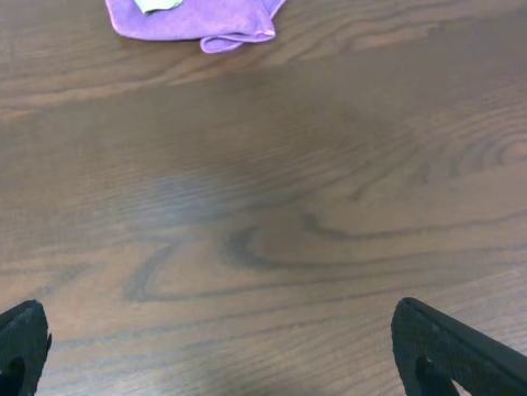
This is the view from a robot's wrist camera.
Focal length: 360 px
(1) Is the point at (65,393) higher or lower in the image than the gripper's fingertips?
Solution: Lower.
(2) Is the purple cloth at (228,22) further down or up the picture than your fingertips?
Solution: Up.
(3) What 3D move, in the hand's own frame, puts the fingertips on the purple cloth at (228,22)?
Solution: 1.3 cm to the right, 8.2 cm up and 35.4 cm forward.
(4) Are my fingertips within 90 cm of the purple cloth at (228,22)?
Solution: Yes.
